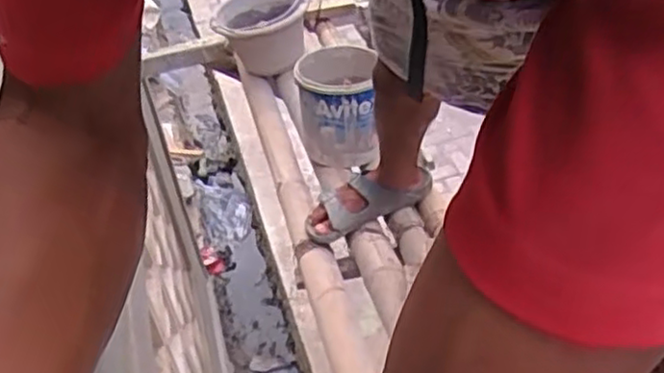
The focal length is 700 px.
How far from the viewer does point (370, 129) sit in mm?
1343

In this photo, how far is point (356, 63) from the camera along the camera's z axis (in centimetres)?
139.5

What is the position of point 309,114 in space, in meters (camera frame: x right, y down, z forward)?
(-0.044, -0.140, 1.372)

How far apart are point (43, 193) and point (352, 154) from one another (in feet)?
3.467

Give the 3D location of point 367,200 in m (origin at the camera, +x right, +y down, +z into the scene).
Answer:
(0.062, 0.025, 1.243)

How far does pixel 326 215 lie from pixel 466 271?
1.043 meters

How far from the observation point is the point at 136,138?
15.71 inches

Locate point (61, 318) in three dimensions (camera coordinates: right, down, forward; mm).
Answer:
(-128, 62, 332)

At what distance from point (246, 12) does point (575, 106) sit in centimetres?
161.1

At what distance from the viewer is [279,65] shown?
5.544 ft

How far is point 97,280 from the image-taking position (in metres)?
0.354

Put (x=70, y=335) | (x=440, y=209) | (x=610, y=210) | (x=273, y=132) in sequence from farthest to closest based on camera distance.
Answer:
1. (x=273, y=132)
2. (x=440, y=209)
3. (x=70, y=335)
4. (x=610, y=210)

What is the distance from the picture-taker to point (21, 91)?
36.8 centimetres

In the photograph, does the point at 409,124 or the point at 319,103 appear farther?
the point at 319,103

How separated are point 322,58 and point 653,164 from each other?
121.8 centimetres

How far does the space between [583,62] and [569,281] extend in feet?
0.201

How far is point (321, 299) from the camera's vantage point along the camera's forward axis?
114.1 cm

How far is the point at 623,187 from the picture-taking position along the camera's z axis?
195 mm

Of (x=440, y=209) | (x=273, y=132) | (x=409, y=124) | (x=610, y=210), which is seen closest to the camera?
(x=610, y=210)

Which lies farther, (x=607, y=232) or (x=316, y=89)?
(x=316, y=89)

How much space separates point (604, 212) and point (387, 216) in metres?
1.107

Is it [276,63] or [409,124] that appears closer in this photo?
[409,124]

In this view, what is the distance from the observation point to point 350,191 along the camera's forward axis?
1.257m
